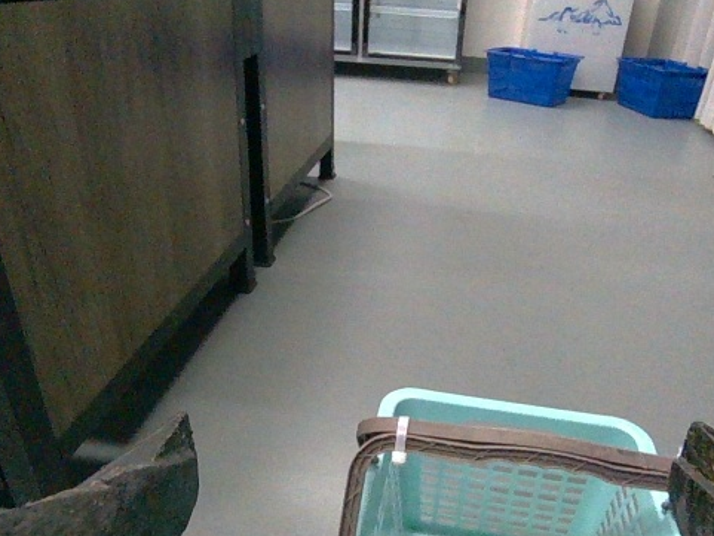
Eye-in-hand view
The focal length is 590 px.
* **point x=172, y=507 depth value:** 87 millimetres
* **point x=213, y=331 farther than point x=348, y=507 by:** 678 millimetres
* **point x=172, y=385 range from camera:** 954 millimetres
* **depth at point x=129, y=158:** 791 millimetres
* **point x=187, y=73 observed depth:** 939 millimetres
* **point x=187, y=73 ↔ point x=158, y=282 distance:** 324 millimetres
